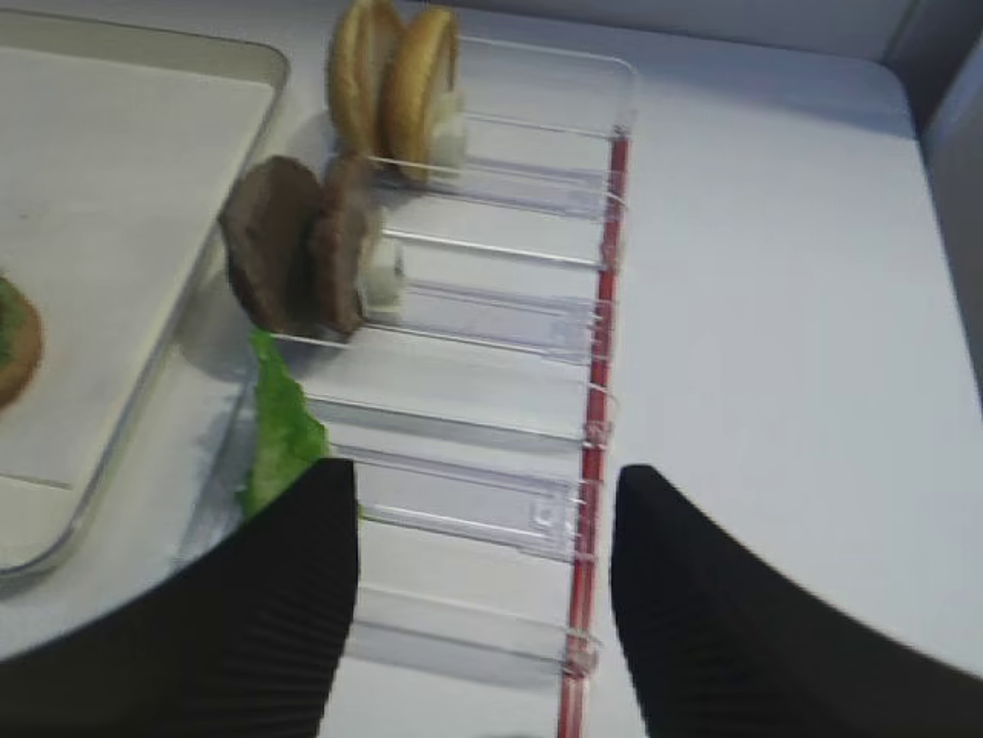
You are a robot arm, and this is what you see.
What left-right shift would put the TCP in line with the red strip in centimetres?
right: 5.0
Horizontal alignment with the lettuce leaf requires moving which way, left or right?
left
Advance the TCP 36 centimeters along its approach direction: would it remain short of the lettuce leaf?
No
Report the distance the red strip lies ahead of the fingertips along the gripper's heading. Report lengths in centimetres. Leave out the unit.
22.3
